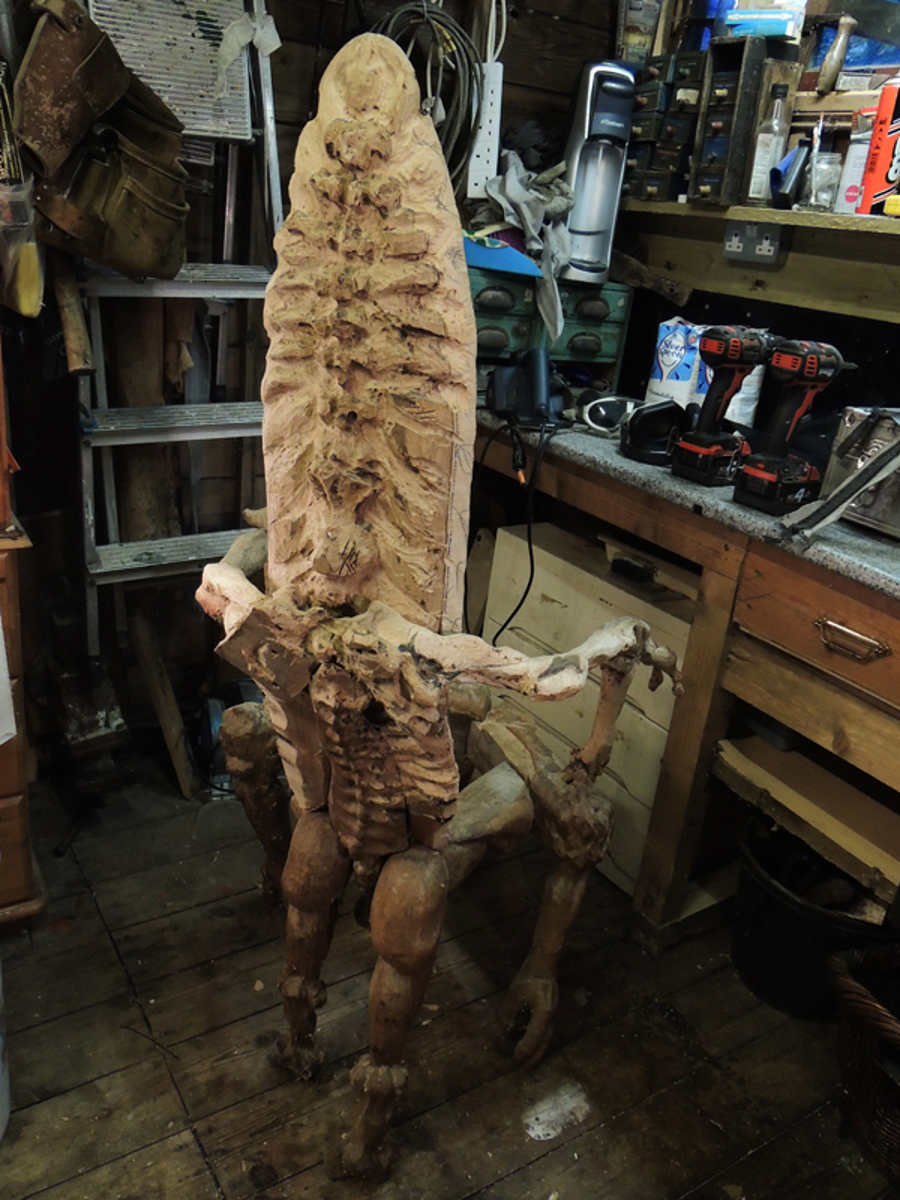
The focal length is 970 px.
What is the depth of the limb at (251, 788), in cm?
164.2
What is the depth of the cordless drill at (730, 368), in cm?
152.6
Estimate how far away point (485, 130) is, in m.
2.00
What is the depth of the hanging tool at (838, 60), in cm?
169.9
